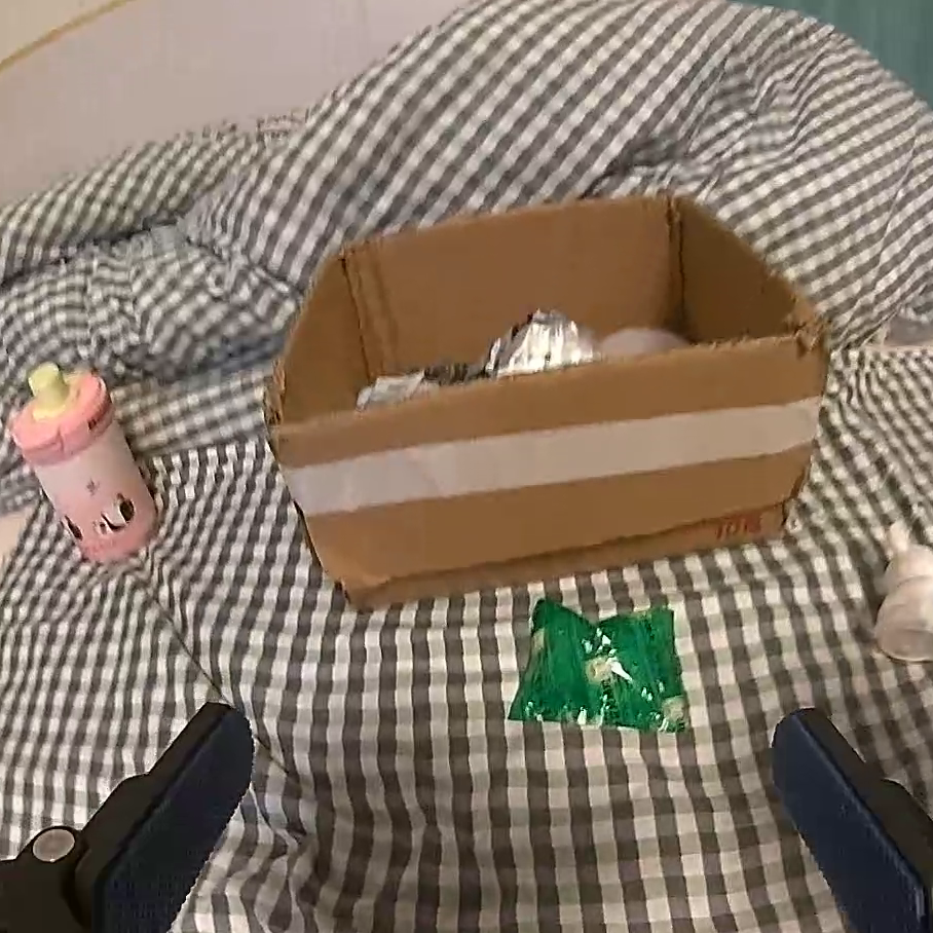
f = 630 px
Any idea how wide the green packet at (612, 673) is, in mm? ~53 mm.
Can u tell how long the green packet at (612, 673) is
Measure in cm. ~7.7 cm.
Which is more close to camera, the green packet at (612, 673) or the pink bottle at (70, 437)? The green packet.
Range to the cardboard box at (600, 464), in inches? ~11.6 in.
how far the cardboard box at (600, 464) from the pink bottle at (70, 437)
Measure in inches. ~13.9 in.
